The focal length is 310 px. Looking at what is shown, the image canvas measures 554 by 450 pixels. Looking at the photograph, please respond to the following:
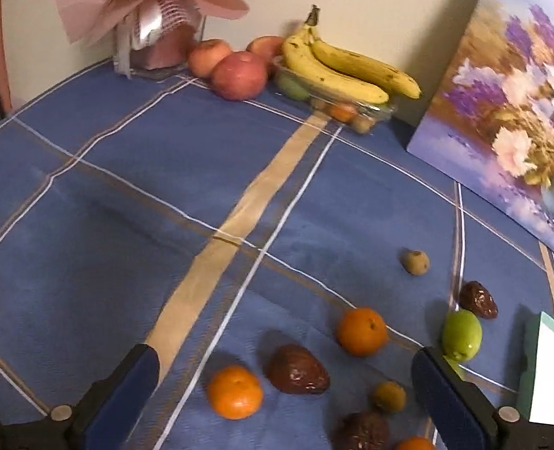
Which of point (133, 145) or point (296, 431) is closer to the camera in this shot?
point (296, 431)

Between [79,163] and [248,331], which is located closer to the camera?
[248,331]

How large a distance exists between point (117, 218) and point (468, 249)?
388 mm

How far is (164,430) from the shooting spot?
16.2 cm

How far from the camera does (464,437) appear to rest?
5.9 centimetres

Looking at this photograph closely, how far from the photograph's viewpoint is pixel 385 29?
0.403 metres

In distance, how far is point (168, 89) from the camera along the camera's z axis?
0.408 metres

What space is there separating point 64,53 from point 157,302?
585mm

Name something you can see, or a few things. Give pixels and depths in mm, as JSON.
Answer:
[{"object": "green fruit", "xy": [460, 334], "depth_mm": 224}]

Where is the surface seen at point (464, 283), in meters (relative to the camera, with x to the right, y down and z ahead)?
(0.208, 0.061, 0.295)

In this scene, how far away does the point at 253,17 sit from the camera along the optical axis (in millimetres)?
459

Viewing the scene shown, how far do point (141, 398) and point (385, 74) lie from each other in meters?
0.457

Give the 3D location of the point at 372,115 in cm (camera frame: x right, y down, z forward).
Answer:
(13.5, -16.0, 41.4)

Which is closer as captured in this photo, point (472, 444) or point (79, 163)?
point (472, 444)

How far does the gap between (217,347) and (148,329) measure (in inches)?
2.07

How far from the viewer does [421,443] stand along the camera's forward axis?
0.165 metres

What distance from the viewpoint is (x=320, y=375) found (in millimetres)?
191

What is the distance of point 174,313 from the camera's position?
0.216m
